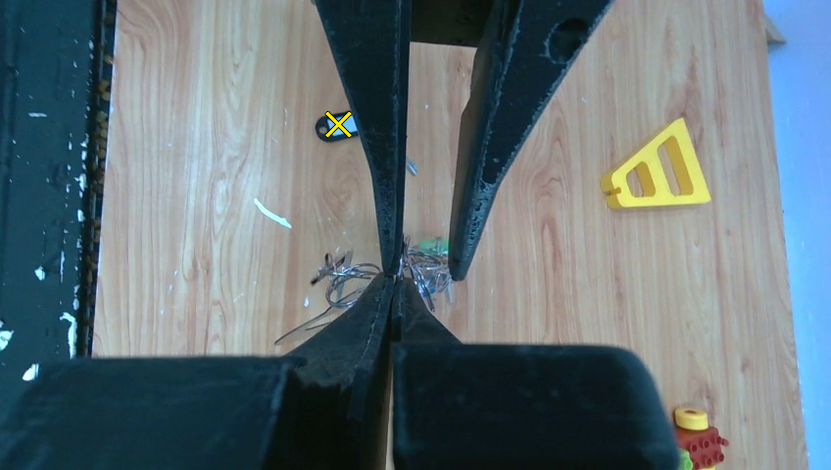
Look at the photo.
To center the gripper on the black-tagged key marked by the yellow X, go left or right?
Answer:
Left
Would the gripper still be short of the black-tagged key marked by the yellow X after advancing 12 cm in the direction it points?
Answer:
Yes
